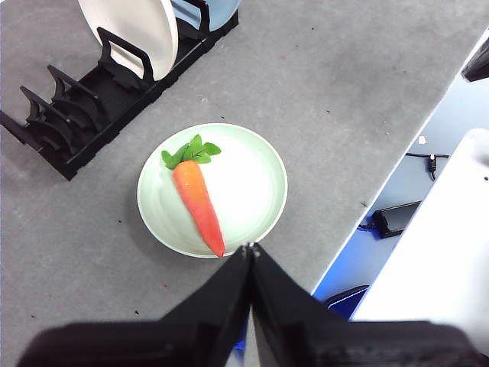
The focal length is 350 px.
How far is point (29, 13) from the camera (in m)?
0.683
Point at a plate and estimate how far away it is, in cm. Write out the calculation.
Position in the image: (245, 177)
Opposite edges: (144, 221), (279, 157)
Apparent size = sqrt((279 - 144)^2 + (221 - 157)^2) = 149 px
Physical size: about 20.0 cm
Distance from the camera = focal length * physical size / apparent size = 350 * 20.0 / 149 = 47.0 cm
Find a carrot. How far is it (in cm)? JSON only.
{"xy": [189, 181], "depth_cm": 47.7}
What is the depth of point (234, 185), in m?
0.491
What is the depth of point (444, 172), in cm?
50.0
